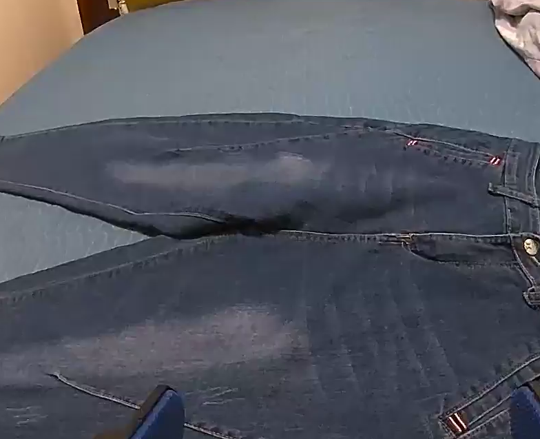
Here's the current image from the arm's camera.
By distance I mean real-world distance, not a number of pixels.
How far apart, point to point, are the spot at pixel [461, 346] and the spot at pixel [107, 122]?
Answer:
654 millimeters
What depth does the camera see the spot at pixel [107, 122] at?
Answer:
706 millimeters
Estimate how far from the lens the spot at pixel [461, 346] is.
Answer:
306 millimeters
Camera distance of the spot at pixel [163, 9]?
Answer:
1519 millimeters
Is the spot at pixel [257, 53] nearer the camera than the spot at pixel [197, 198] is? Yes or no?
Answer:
No
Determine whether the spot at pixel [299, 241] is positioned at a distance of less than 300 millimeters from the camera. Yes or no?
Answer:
No
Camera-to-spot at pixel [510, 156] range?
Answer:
485 millimeters
